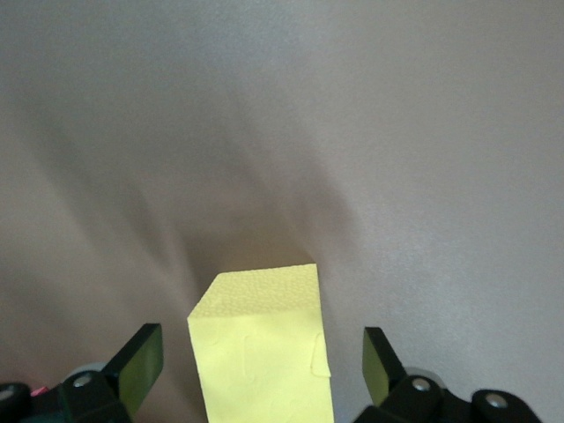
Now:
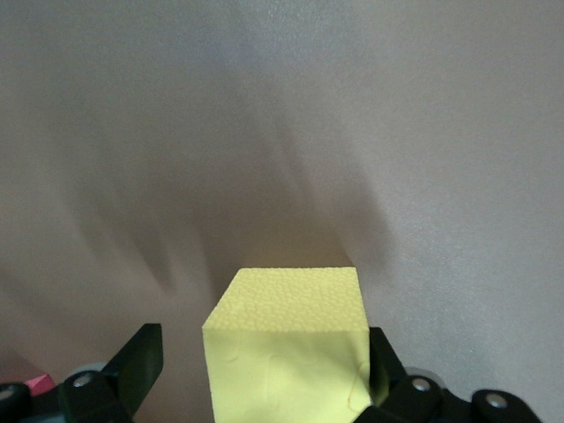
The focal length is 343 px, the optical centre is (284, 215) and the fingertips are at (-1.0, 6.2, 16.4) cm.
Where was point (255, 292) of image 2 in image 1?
[230, 289]
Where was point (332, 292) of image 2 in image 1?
[294, 283]
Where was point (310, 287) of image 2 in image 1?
[277, 282]
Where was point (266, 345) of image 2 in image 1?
[241, 328]
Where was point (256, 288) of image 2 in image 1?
[232, 287]
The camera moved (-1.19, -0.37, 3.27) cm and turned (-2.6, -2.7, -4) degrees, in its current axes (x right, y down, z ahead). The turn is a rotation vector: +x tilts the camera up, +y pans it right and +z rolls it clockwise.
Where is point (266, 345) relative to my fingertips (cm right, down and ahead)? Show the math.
In image 1: (241, 328)
Lens distortion: small
Corrected for the turn = (241, 328) rotated by (2.6, 2.7, 4) degrees = (251, 308)
Shift in y = 308 − 345 = -37 px
Pixels from centre = 308 − 215 = 93 px
Depth = (focal length × move down − pixels from centre × move ahead) / shift = (343 × (-0.37) − 93 × 3.27) / (-37) = (-126.91 − 304.11) / (-37) = -431.02 / (-37) = 11.6 cm
Right of the camera = (x − centre x) × depth / focal length = (266 − 284) × 11.6 / 343 = -0.6 cm
Down from the camera = (y − centre y) × depth / focal length = (345 − 215) × 11.6 / 343 = 4.4 cm
Offset = (right, down, depth) − fingertips = (-0.6, 4.4, 11.6) − (-1.0, 6.2, 16.4) = (0.4, -1.8, -4.8) cm
Would closing now pinch that exact spot? no
